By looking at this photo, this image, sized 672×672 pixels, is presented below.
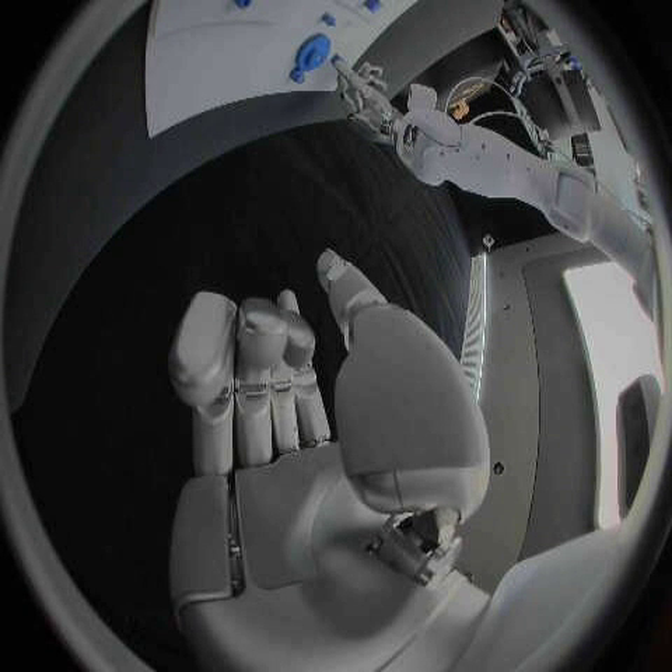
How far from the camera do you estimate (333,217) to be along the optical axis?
769 mm

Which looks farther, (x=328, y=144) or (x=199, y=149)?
(x=328, y=144)

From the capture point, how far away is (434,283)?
1.325 metres

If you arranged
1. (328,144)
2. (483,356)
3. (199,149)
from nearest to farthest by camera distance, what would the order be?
(199,149), (328,144), (483,356)

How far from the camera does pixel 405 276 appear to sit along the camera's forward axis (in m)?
1.074

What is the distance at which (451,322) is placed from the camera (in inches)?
58.60

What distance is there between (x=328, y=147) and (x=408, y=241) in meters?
0.688

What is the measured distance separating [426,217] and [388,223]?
635 millimetres

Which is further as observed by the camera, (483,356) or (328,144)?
(483,356)

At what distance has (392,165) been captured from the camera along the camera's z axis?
112.6 centimetres

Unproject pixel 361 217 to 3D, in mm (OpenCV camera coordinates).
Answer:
(158, -478, 880)

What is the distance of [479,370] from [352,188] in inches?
62.76

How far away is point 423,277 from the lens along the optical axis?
1220 mm

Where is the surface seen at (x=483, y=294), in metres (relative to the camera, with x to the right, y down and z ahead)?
(1.842, -0.394, 1.819)

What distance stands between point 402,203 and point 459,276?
113.2cm

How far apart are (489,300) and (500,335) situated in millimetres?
465

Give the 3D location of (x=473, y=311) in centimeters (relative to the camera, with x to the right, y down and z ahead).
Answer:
(161.8, -21.8, 177.2)

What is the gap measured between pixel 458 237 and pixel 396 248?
1570mm

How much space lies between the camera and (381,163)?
1.040 m

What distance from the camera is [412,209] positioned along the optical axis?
4.013 ft

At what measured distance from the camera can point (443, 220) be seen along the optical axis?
1611mm

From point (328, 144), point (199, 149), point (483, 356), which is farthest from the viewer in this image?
point (483, 356)
